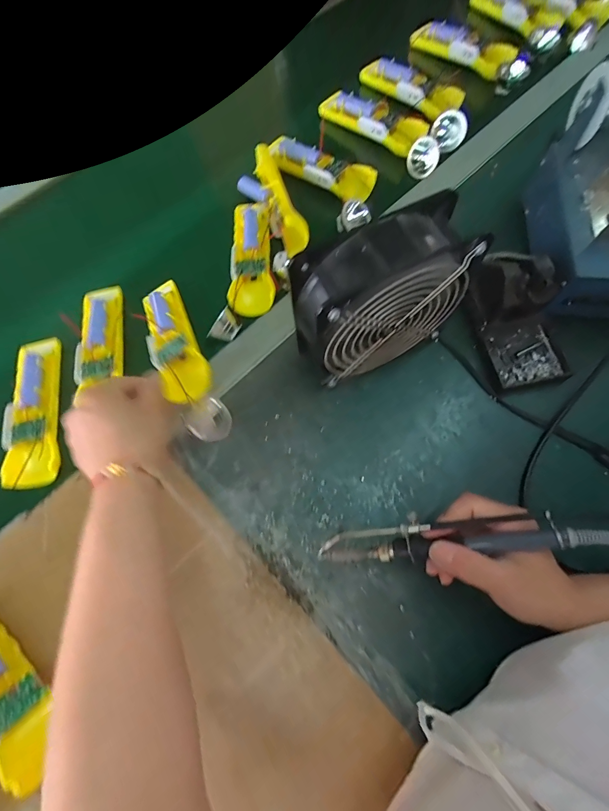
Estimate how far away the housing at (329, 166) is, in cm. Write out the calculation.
Opposite edges: (269, 152), (373, 190)
Physical size: about 14.2 cm
Size in pixels = sqrt((373 - 269)^2 + (190 - 152)^2) = 111 px
Focal length: about 370 px
Depth = focal length * physical size / size in pixels = 370 * 14.2 / 111 = 47.3 cm
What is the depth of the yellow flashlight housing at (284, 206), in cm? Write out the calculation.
Opposite edges: (260, 143), (301, 251)
Physical size: about 14.1 cm
Size in pixels = sqrt((301 - 260)^2 + (251 - 143)^2) = 116 px
Depth = focal length * physical size / size in pixels = 370 * 14.1 / 116 = 45.0 cm
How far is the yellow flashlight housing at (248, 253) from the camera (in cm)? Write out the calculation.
Opposite edges: (252, 203), (251, 318)
Physical size: about 13.6 cm
Size in pixels = sqrt((252 - 251)^2 + (318 - 203)^2) = 115 px
Depth = focal length * physical size / size in pixels = 370 * 13.6 / 115 = 43.8 cm
